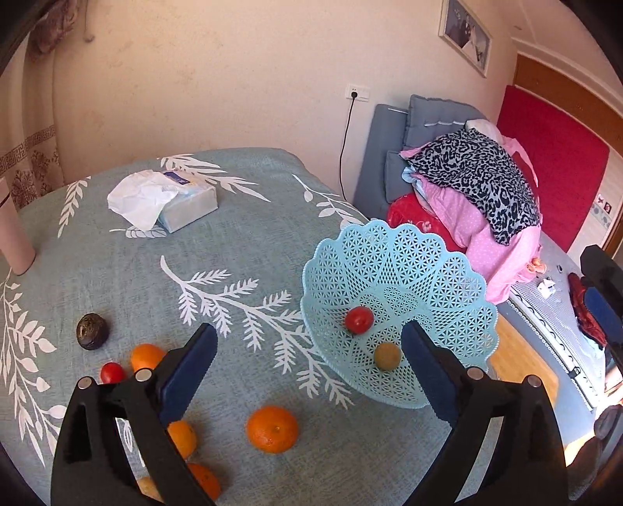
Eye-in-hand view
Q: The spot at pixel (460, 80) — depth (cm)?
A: 139 cm
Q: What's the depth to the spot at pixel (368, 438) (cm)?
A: 16 cm
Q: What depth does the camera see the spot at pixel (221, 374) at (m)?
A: 0.19 m
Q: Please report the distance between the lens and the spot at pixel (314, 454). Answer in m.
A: 0.15 m
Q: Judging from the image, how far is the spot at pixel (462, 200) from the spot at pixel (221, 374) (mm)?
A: 1272 mm
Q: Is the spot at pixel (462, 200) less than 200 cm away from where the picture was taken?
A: Yes
